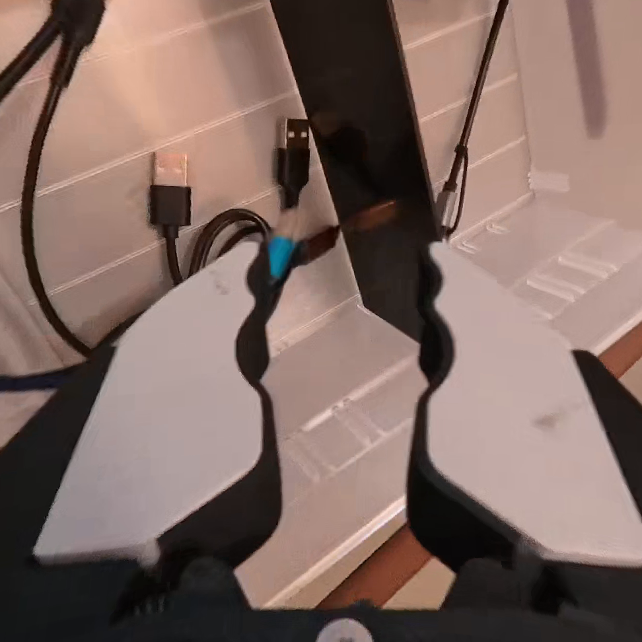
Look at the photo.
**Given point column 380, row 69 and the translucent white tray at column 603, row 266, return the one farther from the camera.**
the translucent white tray at column 603, row 266

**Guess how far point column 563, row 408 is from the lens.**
81 millimetres

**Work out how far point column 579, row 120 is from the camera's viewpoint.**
260 millimetres

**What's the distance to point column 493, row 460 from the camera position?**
74 millimetres

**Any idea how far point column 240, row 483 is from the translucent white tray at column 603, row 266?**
236 millimetres

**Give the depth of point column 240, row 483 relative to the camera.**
72 millimetres

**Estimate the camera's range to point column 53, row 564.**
65 millimetres

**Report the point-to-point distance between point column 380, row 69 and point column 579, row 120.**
155 millimetres

